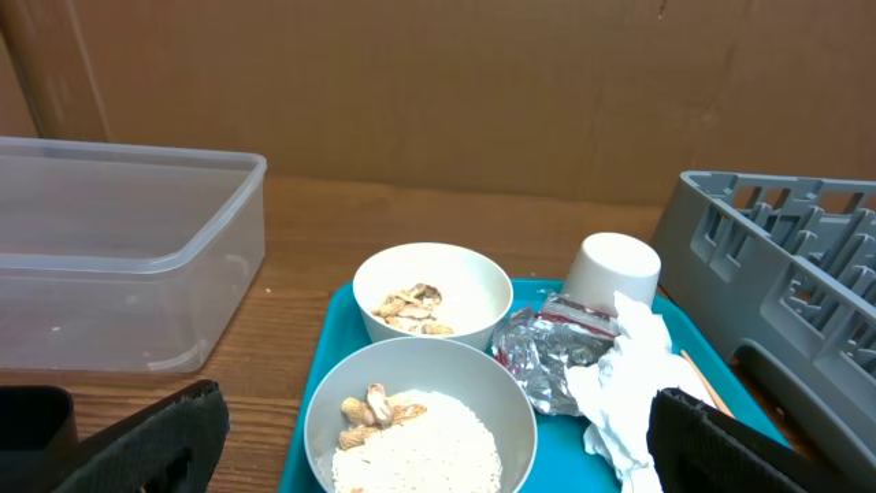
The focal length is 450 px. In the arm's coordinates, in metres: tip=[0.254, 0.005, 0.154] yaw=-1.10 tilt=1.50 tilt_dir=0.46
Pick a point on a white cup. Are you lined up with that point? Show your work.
White cup: at (616, 266)
Where the gripper would land, going straight down: below the picture
Gap right in the picture ≈ 0.133 m
Gap up in the picture ≈ 0.198 m
Picture right, in the arm's axes = (cos(yaw), sin(yaw)) = (cos(-1.10), sin(-1.10)) = (0.454, -0.891)
Picture up, in the arm's axes = (-sin(yaw), cos(yaw)) = (0.891, 0.454)
Move = gap right · picture right + gap up · picture up = 0.133 · (0.454, -0.891) + 0.198 · (0.891, 0.454) = (0.237, -0.029) m
Target = tip + move = (0.254, 0.005) + (0.237, -0.029) = (0.491, -0.024) m
Distance to move = √(0.237² + (-0.029)²) = 0.239 m
Lined up (within 0.02 m)? 0.239 ≥ 0.02, so no
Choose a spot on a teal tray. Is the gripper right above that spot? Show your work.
Teal tray: at (567, 470)
Where the gripper would land, going straight down: below the picture
Gap right in the picture ≈ 0.092 m
Gap up in the picture ≈ 0.095 m
Picture right, in the arm's axes = (cos(yaw), sin(yaw)) = (cos(-1.10), sin(-1.10)) = (0.454, -0.891)
Picture up, in the arm's axes = (-sin(yaw), cos(yaw)) = (0.891, 0.454)
Move = gap right · picture right + gap up · picture up = 0.092 · (0.454, -0.891) + 0.095 · (0.891, 0.454) = (0.126, -0.039) m
Target = tip + move = (0.254, 0.005) + (0.126, -0.039) = (0.380, -0.034) m
Distance to move = √(0.126² + (-0.039)²) = 0.132 m
Lined up (within 0.02 m)? 0.132 ≥ 0.02, so no
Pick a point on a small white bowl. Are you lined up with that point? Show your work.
Small white bowl: at (472, 282)
Where the gripper would land, going straight down: below the picture
Gap right in the picture ≈ 0.043 m
Gap up in the picture ≈ 0.247 m
Picture right, in the arm's axes = (cos(yaw), sin(yaw)) = (cos(-1.10), sin(-1.10)) = (0.454, -0.891)
Picture up, in the arm's axes = (-sin(yaw), cos(yaw)) = (0.891, 0.454)
Move = gap right · picture right + gap up · picture up = 0.043 · (0.454, -0.891) + 0.247 · (0.891, 0.454) = (0.240, 0.074) m
Target = tip + move = (0.254, 0.005) + (0.240, 0.074) = (0.494, 0.079) m
Distance to move = √(0.240² + 0.074²) = 0.251 m
Lined up (within 0.02 m)? 0.251 ≥ 0.02, so no
